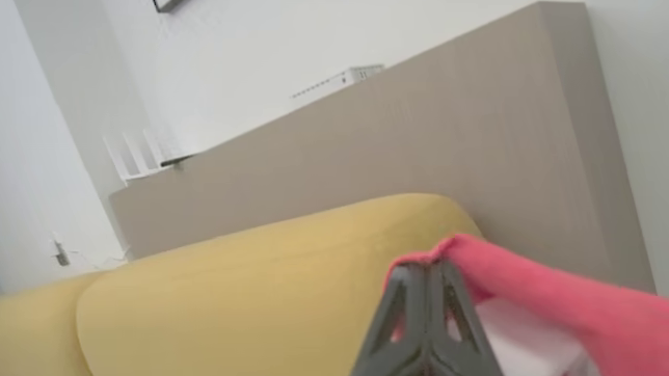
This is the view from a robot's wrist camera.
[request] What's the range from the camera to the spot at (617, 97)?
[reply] Around 92.6 centimeters.
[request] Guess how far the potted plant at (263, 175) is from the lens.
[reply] This photo doesn't show any potted plant.
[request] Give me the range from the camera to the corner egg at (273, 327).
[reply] I can't spot any corner egg.
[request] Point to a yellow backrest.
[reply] (256, 305)
